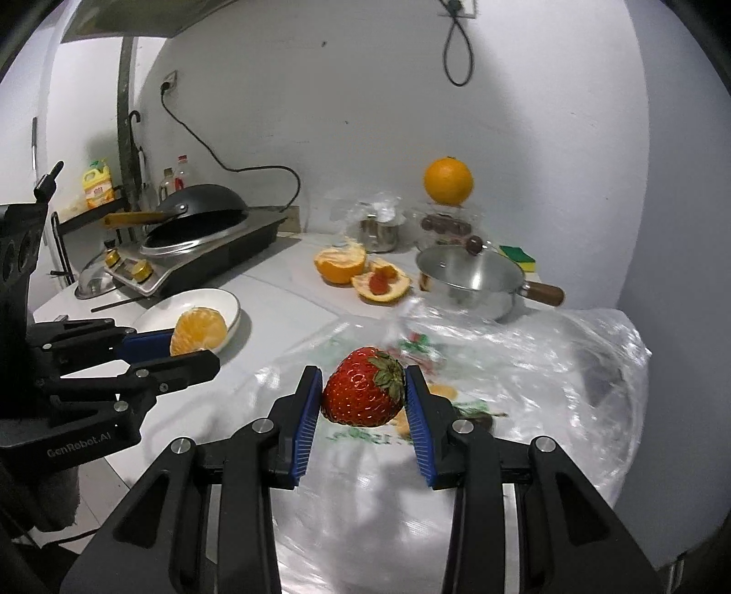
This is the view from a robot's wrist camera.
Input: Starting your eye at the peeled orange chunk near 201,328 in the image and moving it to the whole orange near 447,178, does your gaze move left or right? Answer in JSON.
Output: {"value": "right"}
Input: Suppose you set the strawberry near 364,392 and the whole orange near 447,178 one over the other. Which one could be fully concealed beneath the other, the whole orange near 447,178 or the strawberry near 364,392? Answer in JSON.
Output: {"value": "the strawberry"}
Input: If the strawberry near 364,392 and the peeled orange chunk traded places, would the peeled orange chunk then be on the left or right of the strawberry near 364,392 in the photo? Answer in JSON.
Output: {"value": "right"}
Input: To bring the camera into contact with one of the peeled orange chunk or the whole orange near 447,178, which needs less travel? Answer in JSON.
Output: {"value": "the peeled orange chunk"}
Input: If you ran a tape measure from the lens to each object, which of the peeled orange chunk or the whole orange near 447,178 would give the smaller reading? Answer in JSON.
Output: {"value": "the peeled orange chunk"}
